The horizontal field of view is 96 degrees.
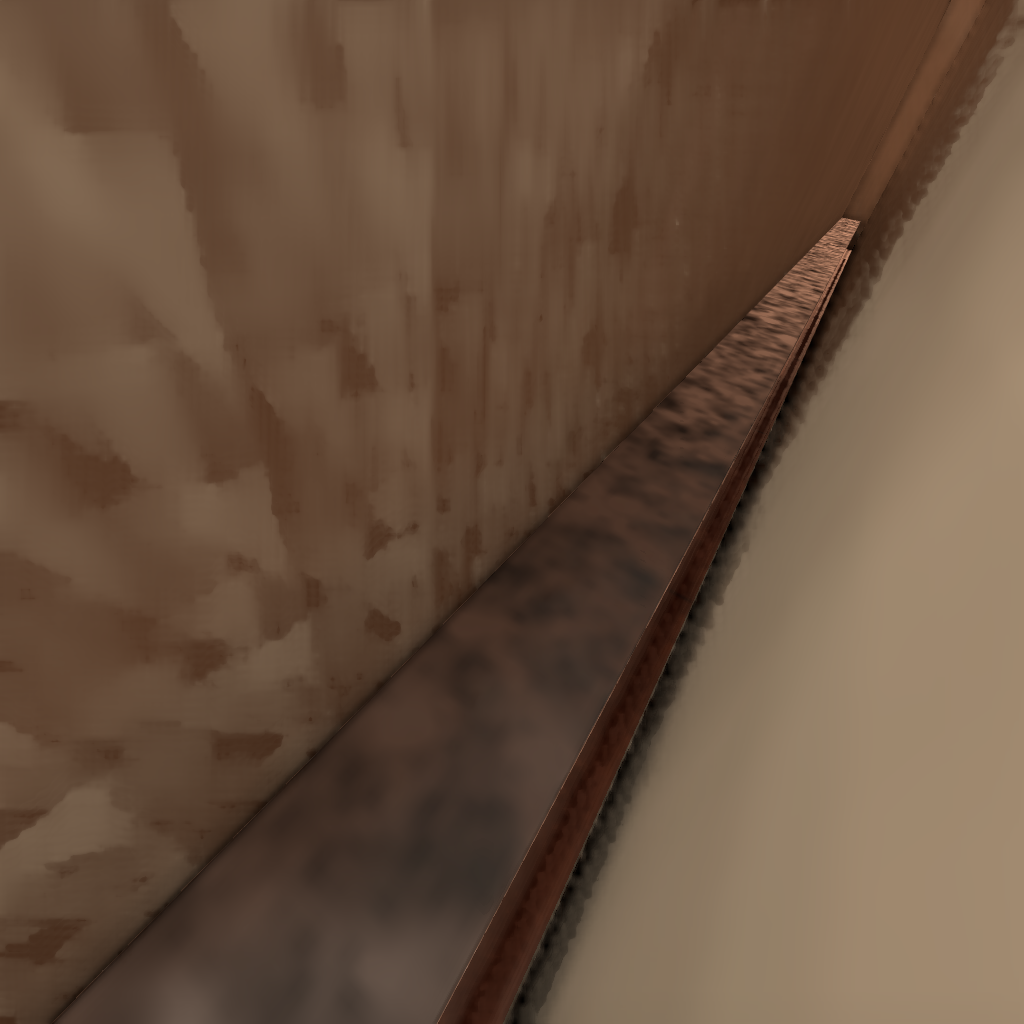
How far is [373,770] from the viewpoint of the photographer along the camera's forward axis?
0.27 metres

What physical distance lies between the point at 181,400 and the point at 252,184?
0.06 meters

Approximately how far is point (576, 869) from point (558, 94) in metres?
0.51

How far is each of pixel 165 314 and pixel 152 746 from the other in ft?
0.50

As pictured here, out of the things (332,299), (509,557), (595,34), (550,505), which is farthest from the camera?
(550,505)

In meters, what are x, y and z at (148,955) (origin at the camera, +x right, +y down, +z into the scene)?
(-0.161, 0.196, 0.202)

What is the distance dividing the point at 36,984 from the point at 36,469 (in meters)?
0.21

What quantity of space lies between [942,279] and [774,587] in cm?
15.2

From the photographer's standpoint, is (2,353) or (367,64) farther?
(367,64)

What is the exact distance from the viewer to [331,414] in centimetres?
16.8

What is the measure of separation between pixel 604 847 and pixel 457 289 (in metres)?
0.34

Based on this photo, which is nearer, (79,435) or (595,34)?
(79,435)

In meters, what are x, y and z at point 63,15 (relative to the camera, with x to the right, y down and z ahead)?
(-0.077, -0.086, 0.079)

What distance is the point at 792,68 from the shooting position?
1.578 feet

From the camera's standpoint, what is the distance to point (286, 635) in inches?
7.96

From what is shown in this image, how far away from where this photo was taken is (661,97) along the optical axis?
0.27 metres

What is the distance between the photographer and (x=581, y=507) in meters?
0.47

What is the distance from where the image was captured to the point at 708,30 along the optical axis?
0.28 meters

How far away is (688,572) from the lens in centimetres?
67.6

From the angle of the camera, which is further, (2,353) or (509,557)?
(509,557)

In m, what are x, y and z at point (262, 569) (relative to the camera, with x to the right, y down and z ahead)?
(-0.094, 0.022, 0.173)

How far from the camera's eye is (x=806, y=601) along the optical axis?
153 millimetres

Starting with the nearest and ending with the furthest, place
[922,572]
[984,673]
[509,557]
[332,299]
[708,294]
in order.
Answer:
[984,673] → [922,572] → [332,299] → [509,557] → [708,294]
